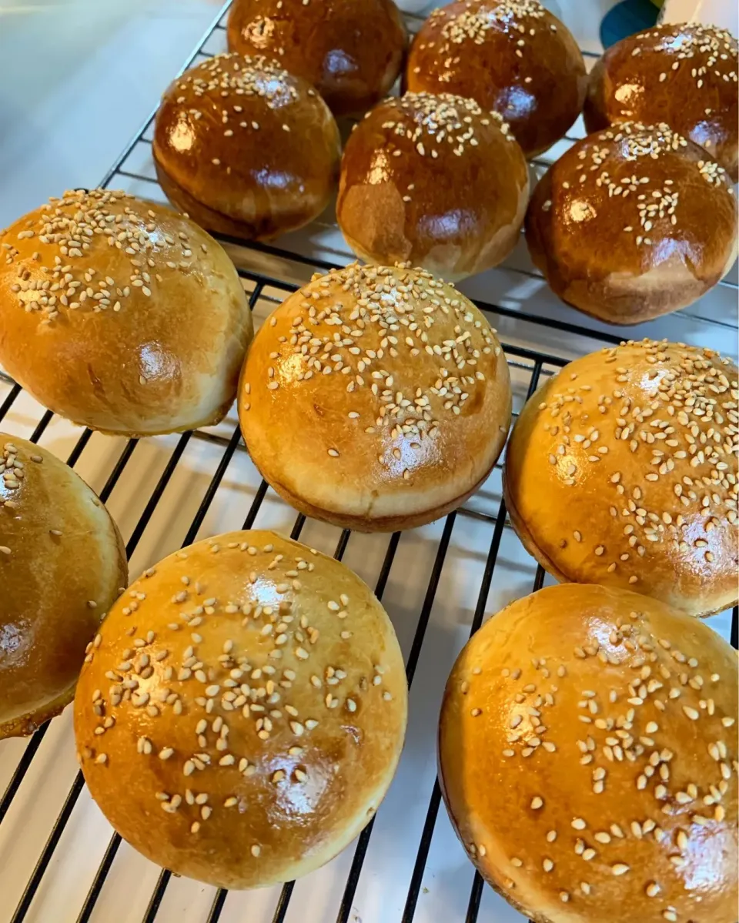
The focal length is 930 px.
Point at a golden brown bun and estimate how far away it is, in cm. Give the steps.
Position in the image: (241, 709)
Endpoints: (196, 877), (288, 540)
Size in pixels = √((288 − 196)² + (877 − 540)²) = 349 px
Real size ≈ 8.8 cm
Depth = focal length × real size / size in pixels = 930 × 8.8 / 349 = 23.4 cm
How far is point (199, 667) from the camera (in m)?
0.232
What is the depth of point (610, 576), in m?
0.267
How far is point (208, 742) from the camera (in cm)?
22.6
